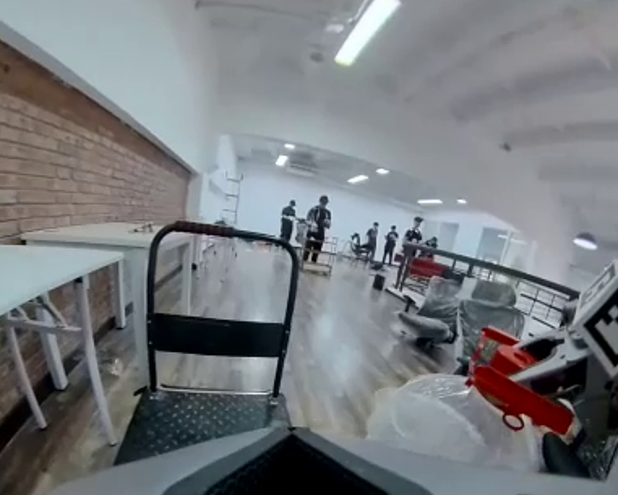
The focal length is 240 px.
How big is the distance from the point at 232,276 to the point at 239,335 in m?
2.82

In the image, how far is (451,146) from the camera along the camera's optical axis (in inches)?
162.09

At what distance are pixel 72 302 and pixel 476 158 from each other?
575.9 cm

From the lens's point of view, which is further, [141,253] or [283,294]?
[283,294]

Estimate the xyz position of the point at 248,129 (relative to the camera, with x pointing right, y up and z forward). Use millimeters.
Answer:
(-821, 1733, 3474)

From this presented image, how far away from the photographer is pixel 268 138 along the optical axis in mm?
3603

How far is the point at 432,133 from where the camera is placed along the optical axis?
4037mm

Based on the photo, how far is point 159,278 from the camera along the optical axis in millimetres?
2407

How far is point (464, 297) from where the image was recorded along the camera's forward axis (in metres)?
1.54

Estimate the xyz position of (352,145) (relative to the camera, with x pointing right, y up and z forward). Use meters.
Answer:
(0.672, 1.579, 3.815)

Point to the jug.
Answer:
(435, 413)

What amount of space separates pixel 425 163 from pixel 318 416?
4.27 meters

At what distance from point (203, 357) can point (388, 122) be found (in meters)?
4.19

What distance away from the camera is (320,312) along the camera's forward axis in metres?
2.64

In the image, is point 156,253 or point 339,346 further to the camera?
point 339,346

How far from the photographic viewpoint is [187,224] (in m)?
0.74

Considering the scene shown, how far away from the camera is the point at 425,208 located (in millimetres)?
5068

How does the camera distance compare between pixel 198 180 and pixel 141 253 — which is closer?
pixel 141 253
